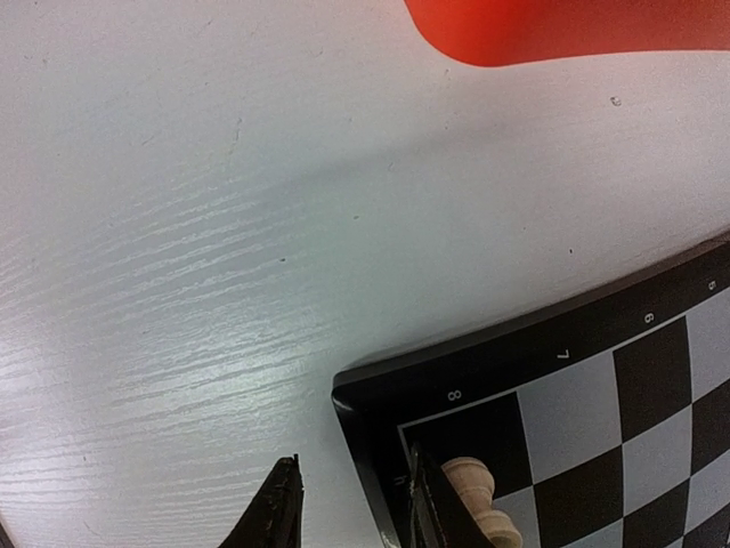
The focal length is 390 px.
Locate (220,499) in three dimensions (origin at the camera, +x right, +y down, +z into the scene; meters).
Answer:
(-0.046, 0.076, 0.113)

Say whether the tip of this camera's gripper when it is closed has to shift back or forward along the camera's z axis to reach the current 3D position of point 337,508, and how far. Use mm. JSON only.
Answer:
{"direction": "forward", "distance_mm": 18}

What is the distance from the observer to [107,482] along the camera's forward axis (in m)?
0.115

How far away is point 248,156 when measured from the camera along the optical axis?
0.110m

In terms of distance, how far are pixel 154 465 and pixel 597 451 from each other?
0.473ft

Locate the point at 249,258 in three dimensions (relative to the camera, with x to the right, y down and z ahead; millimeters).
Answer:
(-31, -4, 111)

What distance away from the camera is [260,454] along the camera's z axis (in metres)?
0.112

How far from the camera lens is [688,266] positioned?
9.3 cm

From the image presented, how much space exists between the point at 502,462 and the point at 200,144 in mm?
129

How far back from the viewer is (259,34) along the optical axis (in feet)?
0.359

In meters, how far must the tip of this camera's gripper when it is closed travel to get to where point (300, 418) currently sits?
0.026

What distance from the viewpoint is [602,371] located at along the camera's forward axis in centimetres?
9.3

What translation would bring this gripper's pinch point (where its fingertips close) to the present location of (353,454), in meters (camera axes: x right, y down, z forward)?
(0.000, -0.004, 0.004)

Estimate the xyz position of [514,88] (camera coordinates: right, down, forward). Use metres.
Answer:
(0.050, -0.058, 0.107)

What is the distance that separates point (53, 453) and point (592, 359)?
19.7 cm

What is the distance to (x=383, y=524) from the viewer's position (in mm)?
97

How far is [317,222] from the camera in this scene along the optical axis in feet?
0.361

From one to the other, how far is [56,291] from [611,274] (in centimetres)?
19.0

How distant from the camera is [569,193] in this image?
0.107 m

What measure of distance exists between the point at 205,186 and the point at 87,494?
5.20 inches

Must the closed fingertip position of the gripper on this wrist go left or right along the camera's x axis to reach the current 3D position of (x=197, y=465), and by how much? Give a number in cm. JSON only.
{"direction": "left", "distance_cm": 5.2}
